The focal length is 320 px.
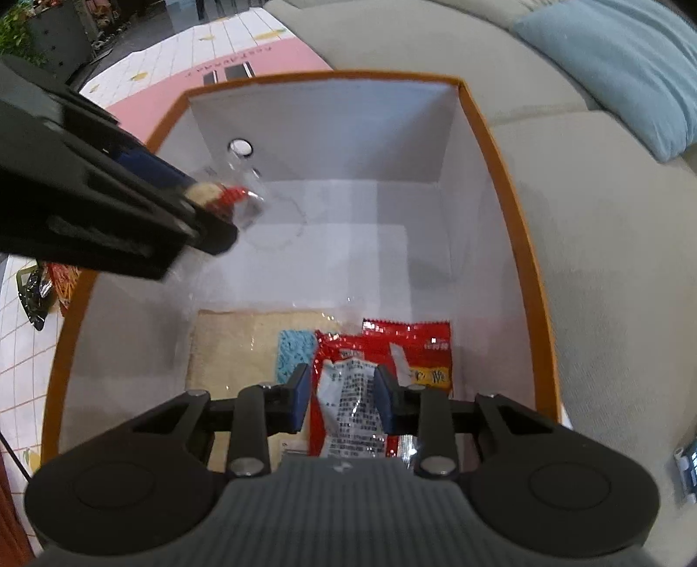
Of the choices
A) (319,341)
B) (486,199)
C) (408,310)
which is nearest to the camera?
(486,199)

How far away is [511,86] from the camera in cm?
37.3

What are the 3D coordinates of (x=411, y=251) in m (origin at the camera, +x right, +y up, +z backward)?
(0.052, 0.035, -0.252)

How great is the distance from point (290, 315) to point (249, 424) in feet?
0.442

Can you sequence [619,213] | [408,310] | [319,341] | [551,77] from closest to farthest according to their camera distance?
[319,341] < [408,310] < [619,213] < [551,77]

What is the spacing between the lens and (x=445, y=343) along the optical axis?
0.215m

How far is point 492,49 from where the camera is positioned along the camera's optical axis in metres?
0.429

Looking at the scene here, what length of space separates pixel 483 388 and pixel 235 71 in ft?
1.828

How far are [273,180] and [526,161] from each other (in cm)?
27.5

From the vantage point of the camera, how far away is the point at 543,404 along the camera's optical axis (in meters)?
0.101

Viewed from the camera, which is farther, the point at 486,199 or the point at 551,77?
the point at 551,77

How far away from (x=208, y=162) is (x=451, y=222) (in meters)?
0.212

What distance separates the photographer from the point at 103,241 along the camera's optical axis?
0.063 m

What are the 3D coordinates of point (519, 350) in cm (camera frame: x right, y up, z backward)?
(7.5, -2.4, -12.4)

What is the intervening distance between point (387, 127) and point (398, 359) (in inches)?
6.86

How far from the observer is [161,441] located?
0.058 m

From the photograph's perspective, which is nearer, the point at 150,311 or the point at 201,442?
the point at 201,442

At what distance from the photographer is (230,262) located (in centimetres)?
25.5

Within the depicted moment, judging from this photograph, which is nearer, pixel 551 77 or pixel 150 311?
pixel 150 311

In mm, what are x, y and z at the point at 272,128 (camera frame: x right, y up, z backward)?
(-58, 134, -234)

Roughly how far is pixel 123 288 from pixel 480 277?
0.208 metres

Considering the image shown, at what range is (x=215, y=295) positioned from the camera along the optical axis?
0.243m

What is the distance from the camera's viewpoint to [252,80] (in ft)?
0.627
